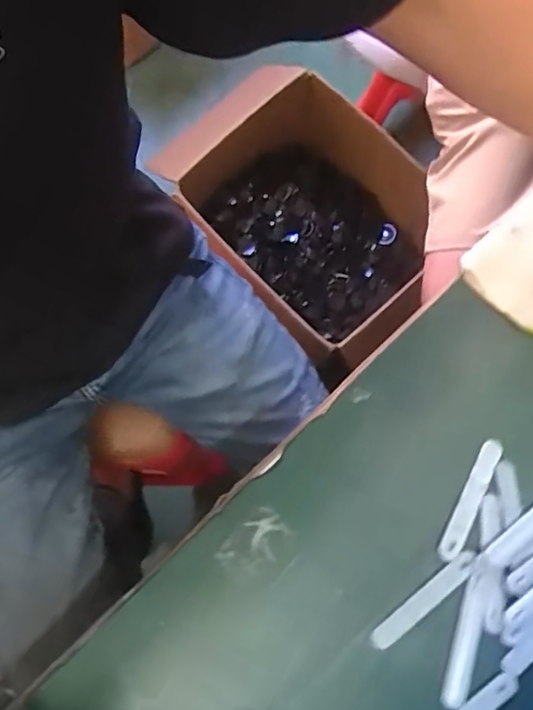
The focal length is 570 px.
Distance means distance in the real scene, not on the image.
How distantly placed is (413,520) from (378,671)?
0.11 metres

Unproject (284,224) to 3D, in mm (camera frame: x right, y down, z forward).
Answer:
(35, -246, 1074)

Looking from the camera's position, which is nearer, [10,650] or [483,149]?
[10,650]

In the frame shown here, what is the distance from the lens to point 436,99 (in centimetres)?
68.5

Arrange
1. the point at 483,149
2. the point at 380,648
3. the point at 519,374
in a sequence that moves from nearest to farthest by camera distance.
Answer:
1. the point at 380,648
2. the point at 519,374
3. the point at 483,149

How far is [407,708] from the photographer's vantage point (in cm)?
39.8

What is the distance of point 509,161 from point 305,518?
0.47 metres

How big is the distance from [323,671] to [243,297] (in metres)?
0.38

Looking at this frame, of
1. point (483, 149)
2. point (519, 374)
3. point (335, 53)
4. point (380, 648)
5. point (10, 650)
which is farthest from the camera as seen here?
point (335, 53)

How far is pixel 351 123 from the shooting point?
3.137 ft

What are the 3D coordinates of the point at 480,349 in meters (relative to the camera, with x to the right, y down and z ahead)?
(0.170, -0.005, 0.451)

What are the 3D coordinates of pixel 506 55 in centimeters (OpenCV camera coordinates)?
(13.8, -17.2, 32.7)

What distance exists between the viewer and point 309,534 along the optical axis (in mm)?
424

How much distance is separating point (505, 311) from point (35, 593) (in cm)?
47.7

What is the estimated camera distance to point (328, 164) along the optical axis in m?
1.08

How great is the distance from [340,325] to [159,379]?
0.56 meters

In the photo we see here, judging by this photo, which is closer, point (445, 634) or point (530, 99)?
point (530, 99)

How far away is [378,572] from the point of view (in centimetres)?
41.5

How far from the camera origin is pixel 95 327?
0.52m

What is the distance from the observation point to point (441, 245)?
2.287 feet

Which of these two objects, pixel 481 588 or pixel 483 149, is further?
pixel 483 149

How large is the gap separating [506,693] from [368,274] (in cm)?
76.2

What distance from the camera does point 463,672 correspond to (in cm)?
40.2
